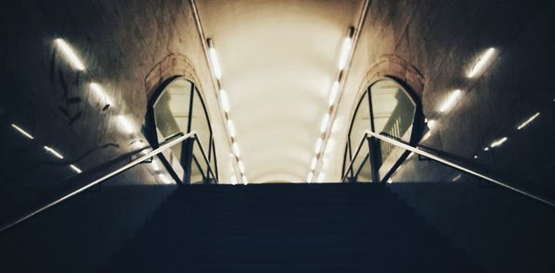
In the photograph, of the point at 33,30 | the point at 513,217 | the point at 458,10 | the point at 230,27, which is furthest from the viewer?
the point at 230,27

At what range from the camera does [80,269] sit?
2848 mm

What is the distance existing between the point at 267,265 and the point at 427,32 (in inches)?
127

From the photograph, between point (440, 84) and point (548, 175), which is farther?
point (440, 84)

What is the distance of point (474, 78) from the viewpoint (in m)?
3.46

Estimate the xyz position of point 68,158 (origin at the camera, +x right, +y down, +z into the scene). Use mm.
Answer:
(-1448, 154, 2783)

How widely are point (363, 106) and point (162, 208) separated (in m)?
4.79

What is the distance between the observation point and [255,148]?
14781 mm

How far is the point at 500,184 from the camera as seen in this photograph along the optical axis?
2547mm

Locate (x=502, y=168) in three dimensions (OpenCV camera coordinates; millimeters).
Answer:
(1679, 241, 2988)

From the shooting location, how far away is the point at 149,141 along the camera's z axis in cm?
470

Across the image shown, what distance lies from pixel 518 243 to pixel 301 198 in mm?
2366

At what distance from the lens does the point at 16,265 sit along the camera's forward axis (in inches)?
85.3

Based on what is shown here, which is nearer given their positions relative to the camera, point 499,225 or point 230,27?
point 499,225

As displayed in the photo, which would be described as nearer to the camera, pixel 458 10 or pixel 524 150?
pixel 524 150

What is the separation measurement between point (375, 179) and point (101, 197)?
4.30 metres

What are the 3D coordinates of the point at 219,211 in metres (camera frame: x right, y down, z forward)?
(-0.60, 0.77, 4.12)

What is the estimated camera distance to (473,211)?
11.3 feet

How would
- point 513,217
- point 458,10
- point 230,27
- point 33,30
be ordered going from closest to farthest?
point 33,30, point 513,217, point 458,10, point 230,27

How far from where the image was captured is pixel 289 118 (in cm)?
1288

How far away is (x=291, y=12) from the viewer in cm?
765

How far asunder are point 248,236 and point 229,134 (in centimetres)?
897

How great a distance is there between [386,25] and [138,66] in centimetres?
380
